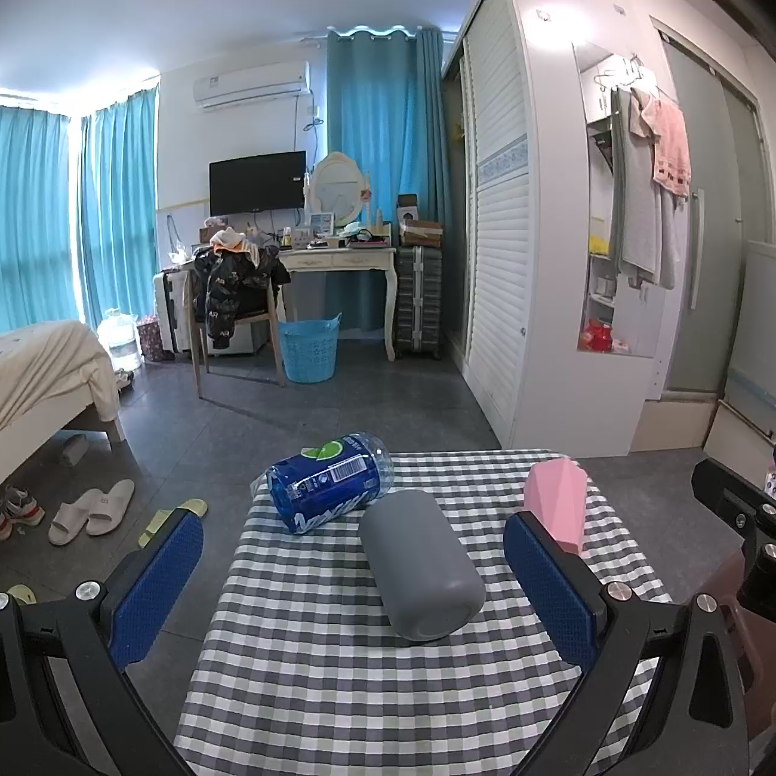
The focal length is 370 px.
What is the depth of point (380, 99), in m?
1.911
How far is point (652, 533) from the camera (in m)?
0.846
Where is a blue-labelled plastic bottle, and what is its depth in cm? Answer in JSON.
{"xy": [320, 483], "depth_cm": 31.4}
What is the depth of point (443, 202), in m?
2.162
